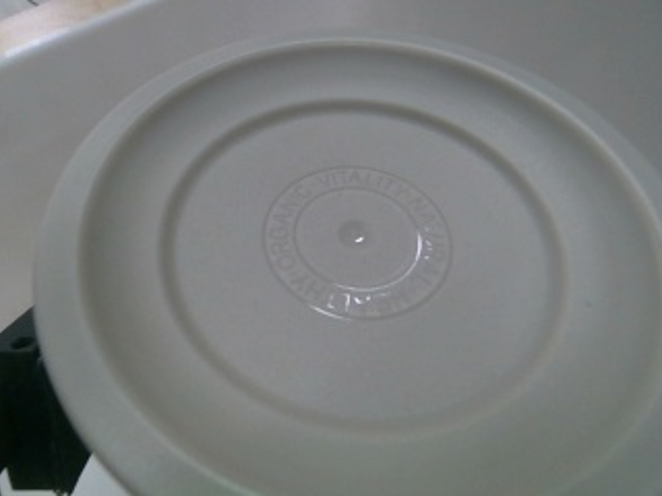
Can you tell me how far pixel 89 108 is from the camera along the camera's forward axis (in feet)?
0.368

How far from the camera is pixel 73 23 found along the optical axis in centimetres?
28.1

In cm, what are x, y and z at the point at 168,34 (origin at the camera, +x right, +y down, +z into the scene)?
(-4.4, -5.8, 11.6)

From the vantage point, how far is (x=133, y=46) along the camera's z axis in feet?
0.366

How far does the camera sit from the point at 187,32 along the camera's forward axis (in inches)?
4.70

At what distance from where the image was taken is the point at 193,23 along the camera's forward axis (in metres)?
0.120

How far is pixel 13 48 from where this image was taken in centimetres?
26.7

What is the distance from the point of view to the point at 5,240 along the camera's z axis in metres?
0.115

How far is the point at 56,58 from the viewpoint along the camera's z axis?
101 mm

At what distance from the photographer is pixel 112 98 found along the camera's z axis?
0.377ft
